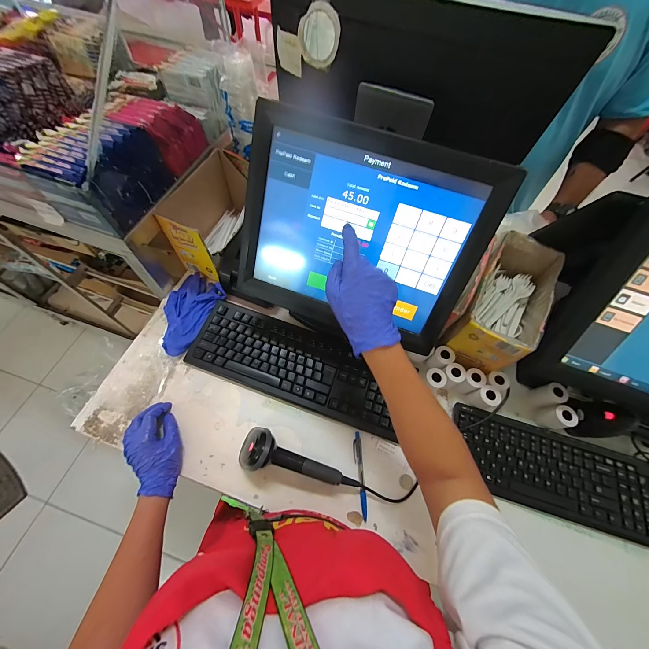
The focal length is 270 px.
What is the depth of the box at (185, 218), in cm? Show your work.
Opposite edges: (243, 159), (145, 264)
Physical size across the line of sight ≈ 32.0 cm
Size in pixels = √((243 − 145)² + (264 − 159)²) = 144 px
Distance from the camera = focal length × physical size / size in pixels = 270 × 32.0 / 144 = 60.0 cm
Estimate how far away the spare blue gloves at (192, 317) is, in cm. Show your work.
Opposite edges: (217, 283), (166, 354)
Physical size across the line of sight ≈ 18.8 cm
Size in pixels = √((217 − 166)² + (354 − 283)²) = 87 px
Distance from the camera = focal length × physical size / size in pixels = 270 × 18.8 / 87 = 58.3 cm
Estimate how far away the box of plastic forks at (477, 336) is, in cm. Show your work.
Opposite edges: (537, 242), (467, 368)
Physical size across the line of sight ≈ 27.8 cm
Size in pixels = √((537 − 467)² + (368 − 242)²) = 144 px
Distance from the camera = focal length × physical size / size in pixels = 270 × 27.8 / 144 = 52.1 cm
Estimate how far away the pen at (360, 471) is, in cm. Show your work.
Opposite edges: (356, 431), (364, 521)
Physical size across the line of sight ≈ 15.8 cm
Size in pixels = √((364 − 356)² + (521 − 431)²) = 90 px
Distance from the camera = focal length × physical size / size in pixels = 270 × 15.8 / 90 = 47.4 cm
